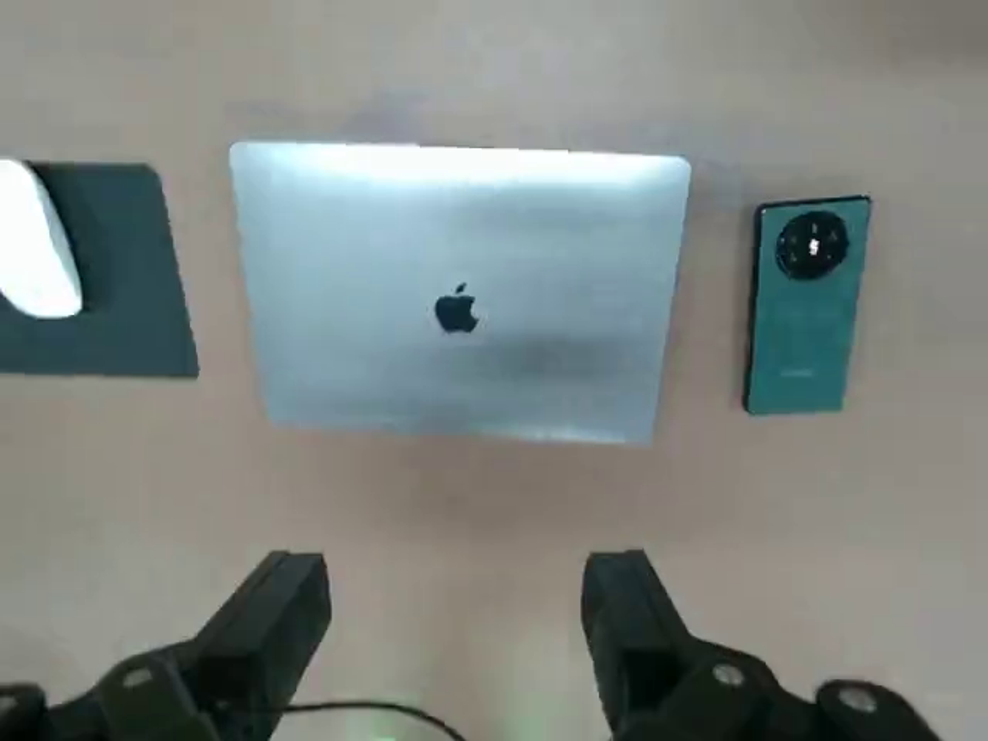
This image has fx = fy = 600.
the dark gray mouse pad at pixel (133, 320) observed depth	45.9cm
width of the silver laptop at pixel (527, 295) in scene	21.1cm
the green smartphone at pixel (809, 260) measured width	7.2cm
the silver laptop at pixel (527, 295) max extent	30.5cm
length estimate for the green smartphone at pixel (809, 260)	15.0cm
